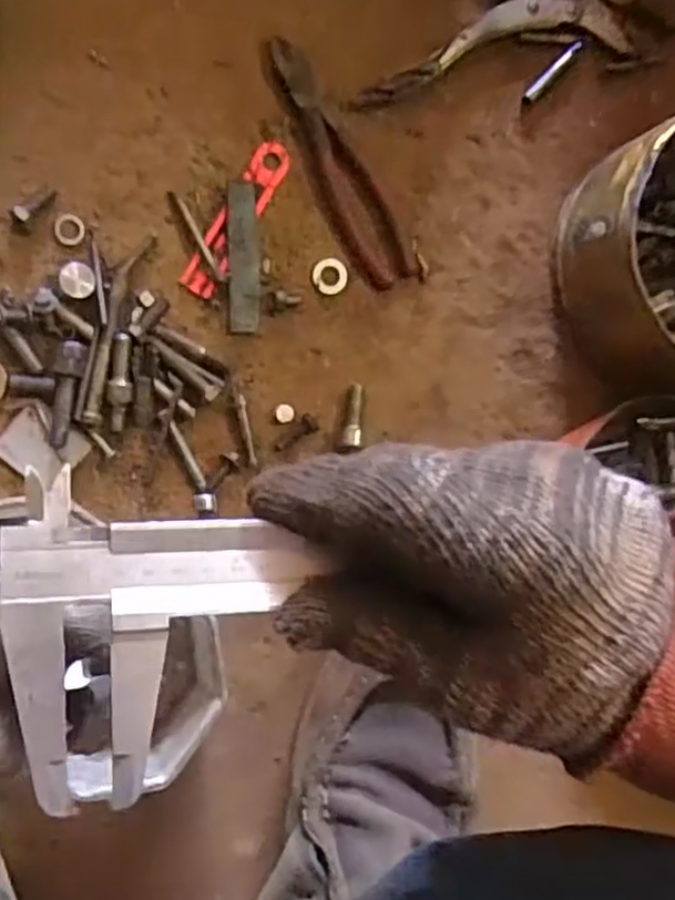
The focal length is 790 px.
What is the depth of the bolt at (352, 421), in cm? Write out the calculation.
Opposite edges: (355, 383), (349, 450)
Real span across the line of sight ≈ 4.6 cm
Apparent span = sqrt((355 - 349)^2 + (450 - 383)^2) = 67 px
Distance = focal length * real span / apparent span = 790 * 4.6 / 67 = 54.2 cm
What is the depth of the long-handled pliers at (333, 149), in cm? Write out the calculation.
Opposite edges: (266, 43), (398, 281)
Real span across the line of sight ≈ 18.2 cm
Apparent span = sqrt((398 - 266)^2 + (281 - 43)^2) = 272 px
Distance = focal length * real span / apparent span = 790 * 18.2 / 272 = 52.9 cm
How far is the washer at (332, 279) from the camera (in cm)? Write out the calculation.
Opposite edges: (329, 257), (329, 296)
Real span across the line of sight ≈ 2.6 cm
Apparent span = 296 - 257 = 39 px
Distance = focal length * real span / apparent span = 790 * 2.6 / 39 = 52.7 cm
